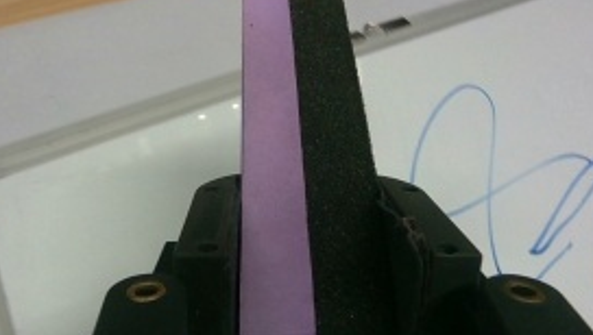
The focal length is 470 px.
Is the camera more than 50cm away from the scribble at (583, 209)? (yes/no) No
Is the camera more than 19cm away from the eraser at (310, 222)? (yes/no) No
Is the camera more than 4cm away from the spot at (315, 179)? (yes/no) Yes
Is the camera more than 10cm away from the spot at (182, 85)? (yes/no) Yes
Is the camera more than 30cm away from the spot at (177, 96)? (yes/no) No
